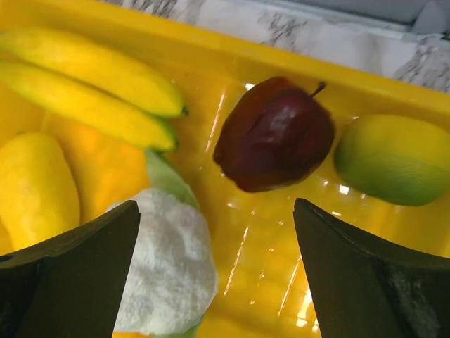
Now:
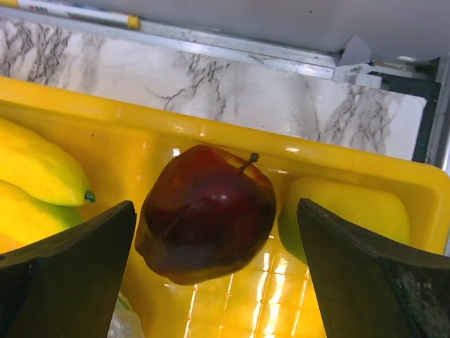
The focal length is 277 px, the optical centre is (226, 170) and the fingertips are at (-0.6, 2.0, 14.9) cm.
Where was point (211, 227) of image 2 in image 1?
[281, 133]
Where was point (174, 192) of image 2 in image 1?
[253, 105]
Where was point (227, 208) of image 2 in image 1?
[296, 118]
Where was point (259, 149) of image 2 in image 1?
[327, 81]
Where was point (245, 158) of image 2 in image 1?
[313, 91]
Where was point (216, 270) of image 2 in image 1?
[279, 175]
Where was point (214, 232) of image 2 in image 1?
[283, 136]
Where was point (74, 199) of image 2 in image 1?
[174, 110]
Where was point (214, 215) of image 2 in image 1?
[284, 122]
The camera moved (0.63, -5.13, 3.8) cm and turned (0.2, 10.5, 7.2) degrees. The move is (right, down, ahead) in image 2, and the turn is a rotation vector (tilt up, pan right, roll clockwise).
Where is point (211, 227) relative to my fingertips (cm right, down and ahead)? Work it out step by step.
Same point in image 1: (281, 133)
Lens distortion: small
Without the rotation = (281, 133) rotated by (-0.2, -10.5, -7.2) degrees = (225, 131)
Shift in y = 131 - 227 = -96 px
Pixels from centre = 131 - 170 = -39 px
Depth = (focal length · move down - pixels from centre · move ahead) / shift = (277 · (-5.13) - (-39) · 3.8) / (-96) = (-1421.01 - (-148.2)) / (-96) = -1272.81 / (-96) = 13.3 cm
Right of the camera = (x - centre x) · depth / focal length = (211 - 226) · 13.3 / 277 = -0.7 cm
Down from the camera = (y - centre y) · depth / focal length = (227 - 170) · 13.3 / 277 = 2.7 cm
Offset = (right, down, depth) - fingertips = (-0.7, 2.7, 13.3) - (-0.6, 2.0, 14.9) = (-0.1, 0.7, -1.6) cm
If I closed now, would that point be between the fingertips? yes
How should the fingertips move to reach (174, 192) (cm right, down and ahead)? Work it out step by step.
Same point in image 1: (253, 105)
Lens distortion: small
Without the rotation = (253, 105) rotated by (-0.2, -10.5, -7.2) degrees = (194, 106)
Shift in y = 106 - 192 = -86 px
Pixels from centre = 106 - 170 = -64 px
Depth = (focal length · move down - pixels from centre · move ahead) / shift = (277 · (-5.13) - (-64) · 3.8) / (-86) = (-1421.01 - (-243.2)) / (-86) = -1177.81 / (-86) = 13.7 cm
Right of the camera = (x - centre x) · depth / focal length = (174 - 226) · 13.7 / 277 = -2.6 cm
Down from the camera = (y - centre y) · depth / focal length = (192 - 170) · 13.7 / 277 = 1.1 cm
Offset = (right, down, depth) - fingertips = (-2.6, 1.1, 13.7) - (-0.6, 2.0, 14.9) = (-2.0, -0.9, -1.2) cm
If I closed now, would that point be between the fingertips? maybe
